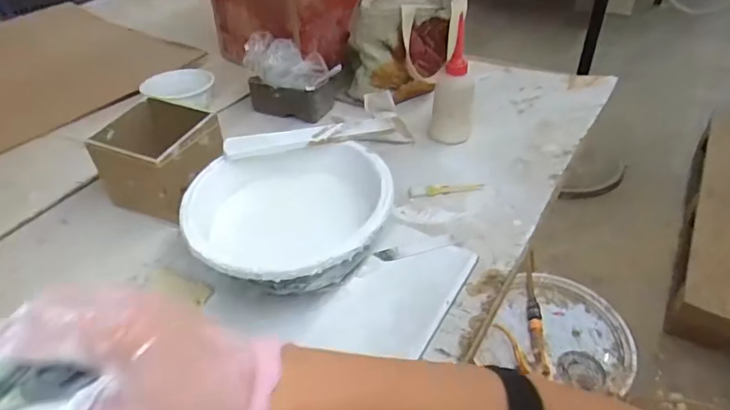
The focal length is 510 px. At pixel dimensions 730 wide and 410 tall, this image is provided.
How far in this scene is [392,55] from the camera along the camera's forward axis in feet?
2.64

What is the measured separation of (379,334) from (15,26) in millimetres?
1020

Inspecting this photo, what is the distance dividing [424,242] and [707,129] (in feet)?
4.83

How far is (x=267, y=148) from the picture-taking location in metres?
0.60

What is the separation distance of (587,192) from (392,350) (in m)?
1.43

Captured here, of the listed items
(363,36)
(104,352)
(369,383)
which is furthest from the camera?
(363,36)

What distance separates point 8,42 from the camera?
3.353 feet

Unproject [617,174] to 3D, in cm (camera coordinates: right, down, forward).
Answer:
(82.6, -9.9, 166.6)

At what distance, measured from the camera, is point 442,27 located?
0.80m

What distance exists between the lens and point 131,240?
63.1 centimetres

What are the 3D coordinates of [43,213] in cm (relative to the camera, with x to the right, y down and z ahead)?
(-41.6, 1.1, 66.0)

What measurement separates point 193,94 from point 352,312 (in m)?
0.49

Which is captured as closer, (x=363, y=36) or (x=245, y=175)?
(x=245, y=175)

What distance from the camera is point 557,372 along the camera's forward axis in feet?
2.91

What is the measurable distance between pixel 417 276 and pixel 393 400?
0.933 feet

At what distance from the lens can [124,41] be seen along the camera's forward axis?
1.04m

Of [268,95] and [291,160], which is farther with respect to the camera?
[268,95]

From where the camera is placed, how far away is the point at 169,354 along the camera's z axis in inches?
8.78

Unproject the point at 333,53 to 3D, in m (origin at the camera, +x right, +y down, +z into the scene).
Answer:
(-0.055, -0.268, 0.903)

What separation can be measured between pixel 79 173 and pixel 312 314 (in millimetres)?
443

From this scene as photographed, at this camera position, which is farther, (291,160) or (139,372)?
(291,160)

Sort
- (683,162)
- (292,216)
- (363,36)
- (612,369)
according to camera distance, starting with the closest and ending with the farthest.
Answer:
(292,216), (363,36), (612,369), (683,162)

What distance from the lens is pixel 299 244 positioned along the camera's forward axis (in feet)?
1.88
